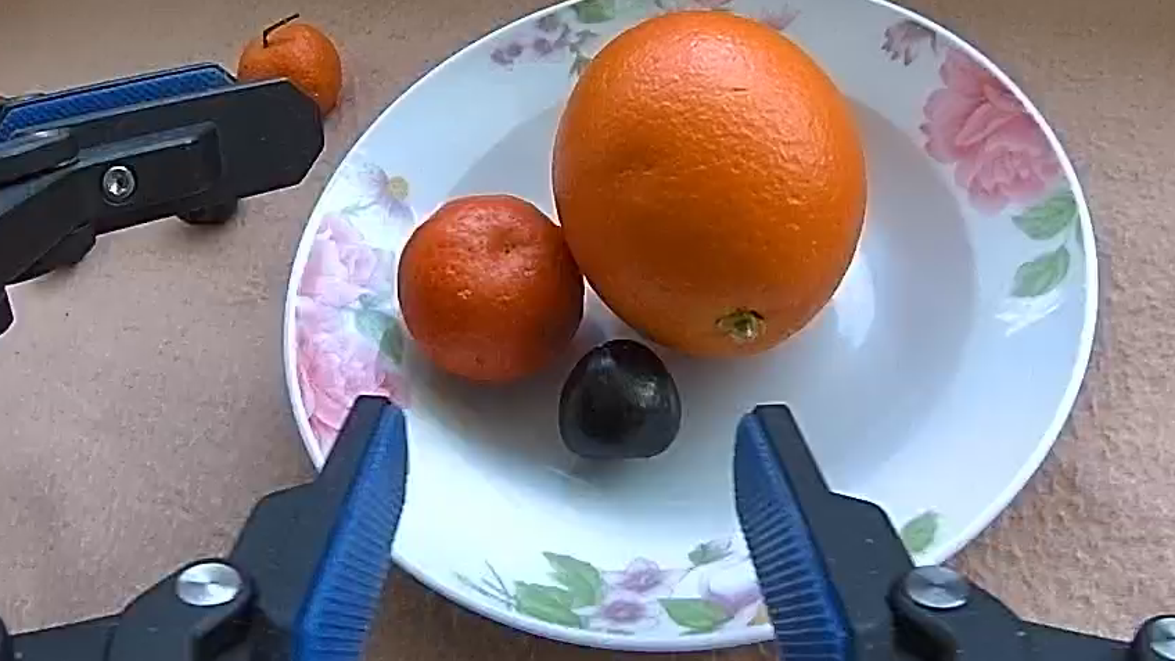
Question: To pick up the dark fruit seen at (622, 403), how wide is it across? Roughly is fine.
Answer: I'd estimate 2cm.

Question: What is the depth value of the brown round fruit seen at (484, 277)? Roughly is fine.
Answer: Somewhere near 17cm.

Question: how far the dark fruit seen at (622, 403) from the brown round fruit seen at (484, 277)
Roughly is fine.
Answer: About 4cm apart.

